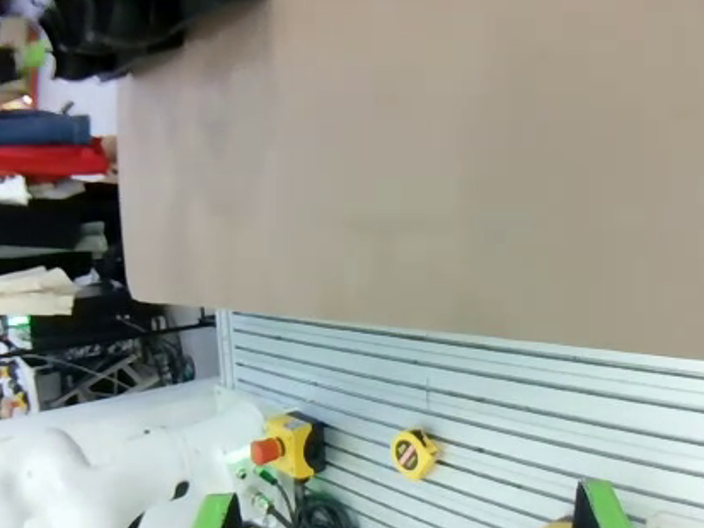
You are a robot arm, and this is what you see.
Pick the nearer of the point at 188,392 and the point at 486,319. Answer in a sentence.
Between the point at 188,392 and the point at 486,319, the one more in the foreground is the point at 486,319.
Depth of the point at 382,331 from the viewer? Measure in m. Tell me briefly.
The point at 382,331 sits 0.779 meters from the camera.
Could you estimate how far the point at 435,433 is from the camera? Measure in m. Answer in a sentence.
The camera sees the point at 435,433 at a depth of 0.723 meters.
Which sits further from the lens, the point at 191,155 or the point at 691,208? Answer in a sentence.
When the point at 691,208 and the point at 191,155 are compared by camera distance, the farther is the point at 191,155.
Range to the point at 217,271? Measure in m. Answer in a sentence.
Seen from the camera, the point at 217,271 lies at a depth of 0.808 meters.
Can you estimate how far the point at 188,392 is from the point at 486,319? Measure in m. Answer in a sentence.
The point at 486,319 and the point at 188,392 sit about 1.847 meters from each other.
